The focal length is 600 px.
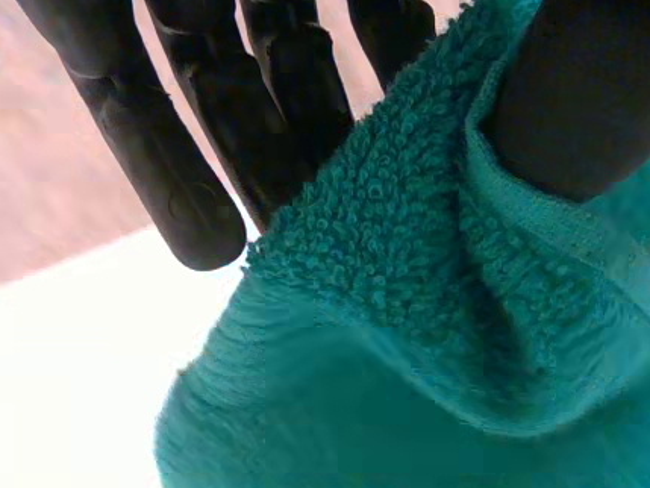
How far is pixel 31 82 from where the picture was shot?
1.997 feet

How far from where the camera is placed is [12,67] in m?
0.602

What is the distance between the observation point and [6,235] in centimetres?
63.8

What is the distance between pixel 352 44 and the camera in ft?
2.217

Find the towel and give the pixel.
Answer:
[484,393]

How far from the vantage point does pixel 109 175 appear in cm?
64.8

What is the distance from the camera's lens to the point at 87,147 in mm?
636

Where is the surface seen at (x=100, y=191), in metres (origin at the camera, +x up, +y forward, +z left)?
(0.055, 0.651, 0.238)

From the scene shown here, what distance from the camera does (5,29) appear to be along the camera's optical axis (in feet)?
1.944

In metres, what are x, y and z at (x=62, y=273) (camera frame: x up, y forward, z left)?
(-0.031, 0.622, 0.266)

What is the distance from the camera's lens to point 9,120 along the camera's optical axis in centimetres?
61.3
